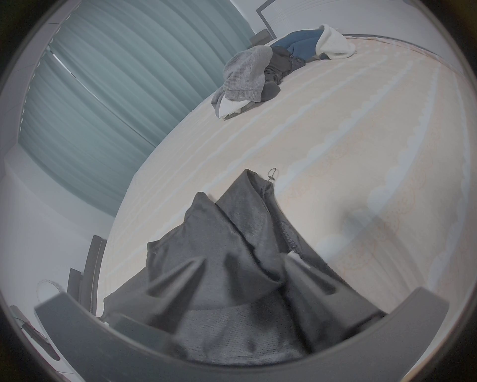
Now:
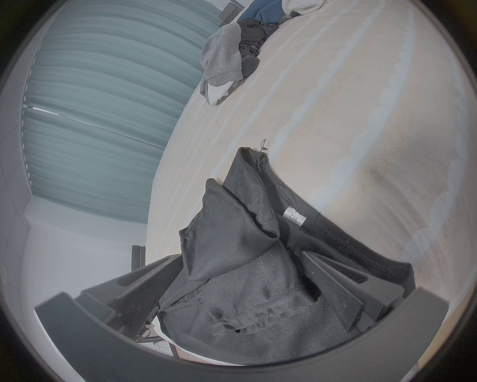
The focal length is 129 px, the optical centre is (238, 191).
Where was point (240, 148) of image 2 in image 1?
[246, 170]
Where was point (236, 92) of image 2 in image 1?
[249, 112]
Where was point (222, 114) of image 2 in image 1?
[229, 130]
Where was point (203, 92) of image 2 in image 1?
[214, 103]
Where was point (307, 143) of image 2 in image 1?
[322, 185]
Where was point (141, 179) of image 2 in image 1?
[123, 170]
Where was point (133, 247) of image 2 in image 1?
[94, 237]
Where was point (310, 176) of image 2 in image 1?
[321, 222]
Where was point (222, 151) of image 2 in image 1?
[220, 167]
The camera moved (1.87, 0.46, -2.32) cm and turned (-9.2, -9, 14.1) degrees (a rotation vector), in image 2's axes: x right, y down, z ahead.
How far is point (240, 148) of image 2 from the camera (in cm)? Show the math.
Same point in image 1: (246, 170)
Lens distortion: small
Without the rotation = (246, 170) rotated by (9.2, 9, -14.1) degrees = (259, 143)
Disparity in x = 259 - 240 = 19 px
Pixels from centre = 259 - 238 = 21 px
Depth = (focal length * move right - pixels from centre * move ahead) / disparity = (129 * 1.87 - 21 * (-2.32)) / 19 = (241.23 - (-48.72)) / 19 = 289.95 / 19 = 15.3 cm
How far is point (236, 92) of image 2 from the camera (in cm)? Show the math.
Same point in image 1: (249, 112)
Lens distortion: too large to triangulate
Estimated depth ≈ 25.0 cm
